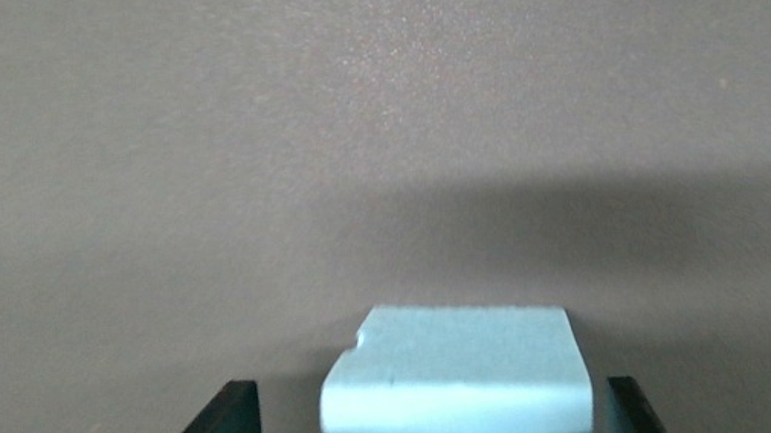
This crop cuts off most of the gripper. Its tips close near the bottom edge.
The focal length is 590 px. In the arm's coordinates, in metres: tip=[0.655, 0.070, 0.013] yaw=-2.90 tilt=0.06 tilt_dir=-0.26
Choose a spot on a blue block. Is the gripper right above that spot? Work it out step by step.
Blue block: pixel (458, 407)
Spot straight below the gripper: (434, 417)
Gap right in the picture: about 0.010 m
Gap up in the picture: about 0.020 m
Picture right, in the arm's axes = (cos(yaw), sin(yaw)) = (cos(-2.90), sin(-2.90)) = (-0.971, -0.239)
Picture up, in the arm's axes = (-sin(yaw), cos(yaw)) = (0.239, -0.971)
Move = gap right * picture right + gap up * picture up = 0.010 * (-0.971, -0.239) + 0.020 * (0.239, -0.971) = (-0.005, -0.022) m
New position = tip + move = (0.655, 0.070) + (-0.005, -0.022) = (0.650, 0.048) m
Distance to move = sqrt((-0.005)^2 + (-0.022)^2) = 0.023 m
Lined up (within 0.02 m)? 0.023 >= 0.02, so no
